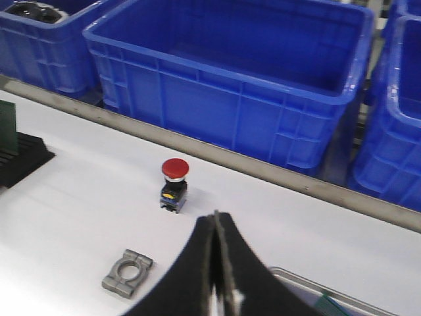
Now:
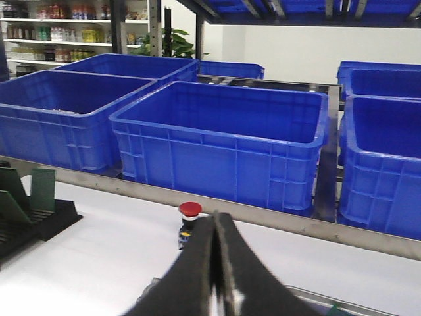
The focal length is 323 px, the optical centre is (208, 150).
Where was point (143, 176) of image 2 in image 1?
[127, 107]
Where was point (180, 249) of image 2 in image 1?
[162, 208]
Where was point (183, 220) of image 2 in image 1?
[166, 180]
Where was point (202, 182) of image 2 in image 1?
[197, 124]
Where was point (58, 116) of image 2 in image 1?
[23, 24]
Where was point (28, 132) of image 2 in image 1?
out of view
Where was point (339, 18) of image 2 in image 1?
out of view
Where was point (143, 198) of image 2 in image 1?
[128, 132]
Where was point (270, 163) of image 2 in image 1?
[280, 115]
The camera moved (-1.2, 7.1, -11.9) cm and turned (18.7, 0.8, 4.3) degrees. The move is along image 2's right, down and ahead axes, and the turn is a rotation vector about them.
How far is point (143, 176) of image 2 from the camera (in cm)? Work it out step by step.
Same point in image 1: (127, 107)
Lens distortion: small
Corrected for the turn = (127, 107) rotated by (-18.7, -0.8, -4.3) degrees = (122, 220)
Shift in y = 220 − 176 = 44 px
Pixels from centre = 220 − 150 = 70 px
Depth = (focal length × move down − pixels from centre × move ahead) / shift = (323 × 7.1 − 70 × (-11.9)) / 44 = (2293.3 − (-833)) / 44 = 3126.3 / 44 = 71.1 cm
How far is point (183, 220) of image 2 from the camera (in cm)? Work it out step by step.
Same point in image 1: (166, 180)
Lens distortion: small
Corrected for the turn = (166, 180) rotated by (-18.7, -0.8, -4.3) degrees = (164, 298)
Shift in y = 298 − 220 = 78 px
Pixels from centre = 298 − 150 = 148 px
Depth = (focal length × move down − pixels from centre × move ahead) / shift = (323 × 7.1 − 148 × (-11.9)) / 78 = (2293.3 − (-1761.2)) / 78 = 4054.5 / 78 = 52.0 cm
